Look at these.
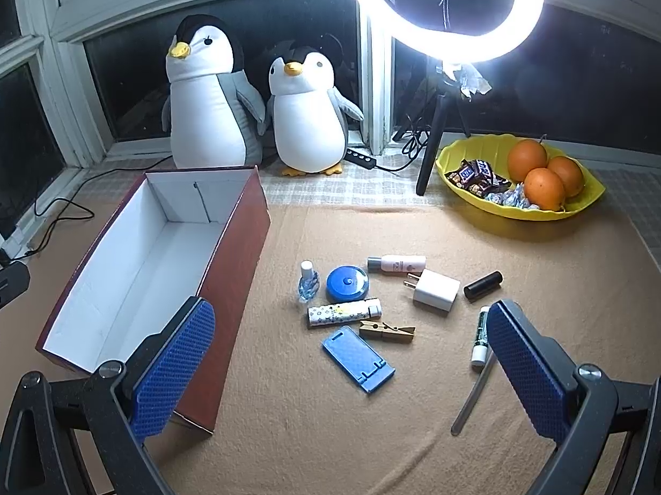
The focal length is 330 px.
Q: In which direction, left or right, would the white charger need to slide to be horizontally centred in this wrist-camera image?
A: Left
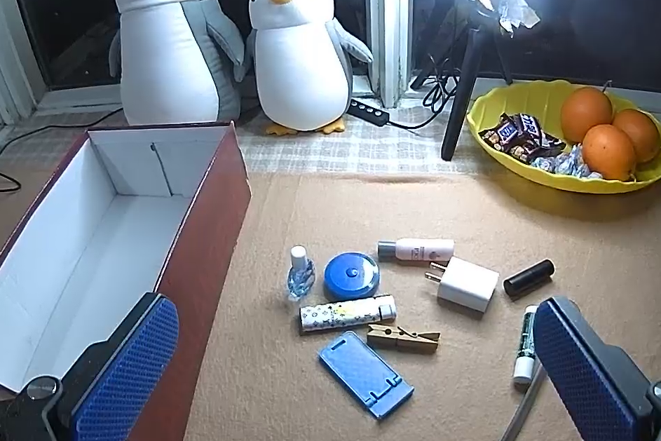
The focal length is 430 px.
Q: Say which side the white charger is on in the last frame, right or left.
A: Right
